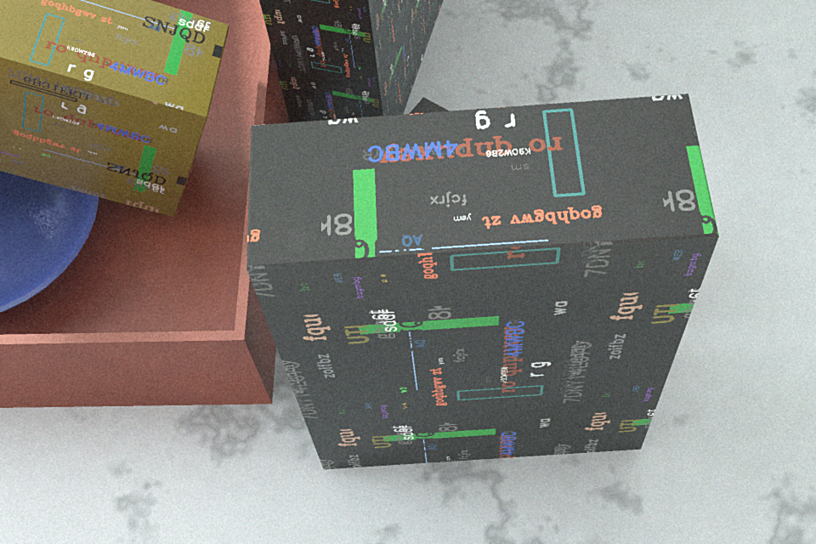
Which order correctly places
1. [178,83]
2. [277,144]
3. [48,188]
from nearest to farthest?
[277,144] < [178,83] < [48,188]

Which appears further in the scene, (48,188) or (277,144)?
(48,188)

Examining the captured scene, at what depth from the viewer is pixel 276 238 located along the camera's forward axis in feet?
1.194

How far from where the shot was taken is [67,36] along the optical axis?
510 millimetres

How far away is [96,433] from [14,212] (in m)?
0.143

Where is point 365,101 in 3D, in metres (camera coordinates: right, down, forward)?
(-0.022, -0.090, 0.583)

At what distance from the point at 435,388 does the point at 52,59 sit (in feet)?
0.760

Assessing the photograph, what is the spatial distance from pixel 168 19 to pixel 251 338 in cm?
16.3

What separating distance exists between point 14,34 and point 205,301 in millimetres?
164

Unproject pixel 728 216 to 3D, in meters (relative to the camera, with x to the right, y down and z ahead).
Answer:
(0.173, -0.030, 0.591)

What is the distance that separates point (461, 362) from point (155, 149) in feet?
0.675

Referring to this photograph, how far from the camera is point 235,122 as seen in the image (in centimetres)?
63.8

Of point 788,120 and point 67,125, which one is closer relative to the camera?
point 67,125

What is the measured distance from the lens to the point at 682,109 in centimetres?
38.0

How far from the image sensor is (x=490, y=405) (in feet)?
1.549

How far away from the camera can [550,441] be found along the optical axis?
51.5 cm

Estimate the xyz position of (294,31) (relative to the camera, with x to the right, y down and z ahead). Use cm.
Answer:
(-5.7, -12.0, 54.8)

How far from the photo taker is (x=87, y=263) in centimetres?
59.7

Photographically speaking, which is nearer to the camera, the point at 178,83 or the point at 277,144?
the point at 277,144

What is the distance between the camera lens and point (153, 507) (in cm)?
53.1

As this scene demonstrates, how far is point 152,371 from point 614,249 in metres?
0.253

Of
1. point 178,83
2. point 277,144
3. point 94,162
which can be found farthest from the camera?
point 94,162

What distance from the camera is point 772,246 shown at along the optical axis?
58.1 centimetres
